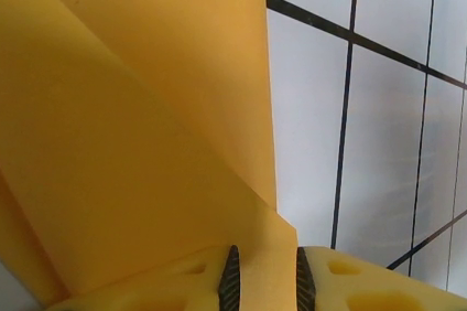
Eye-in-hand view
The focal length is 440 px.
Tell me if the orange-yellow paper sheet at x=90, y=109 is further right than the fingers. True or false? False.
